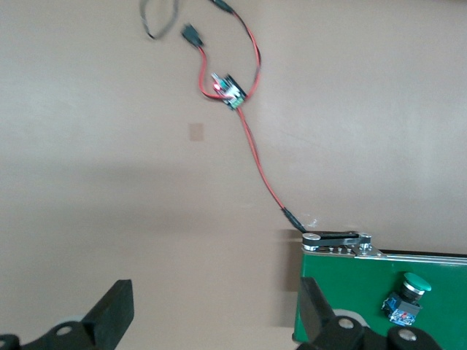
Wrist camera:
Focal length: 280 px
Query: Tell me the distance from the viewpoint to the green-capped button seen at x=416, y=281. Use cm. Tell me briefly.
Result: 43.7 cm, roughly.
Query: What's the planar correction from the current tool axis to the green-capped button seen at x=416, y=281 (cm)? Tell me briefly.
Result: Go 29.1 cm right and 12.2 cm down.
